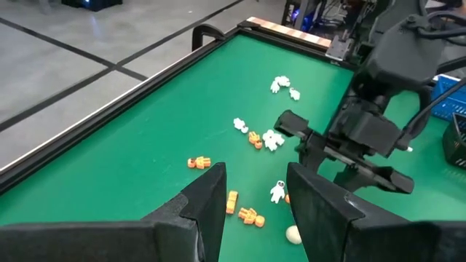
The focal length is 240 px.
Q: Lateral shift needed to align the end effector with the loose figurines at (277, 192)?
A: Right: 54 millimetres.
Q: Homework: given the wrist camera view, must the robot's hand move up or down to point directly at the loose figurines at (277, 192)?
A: Down.
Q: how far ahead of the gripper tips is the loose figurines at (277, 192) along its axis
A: 209 millimetres.
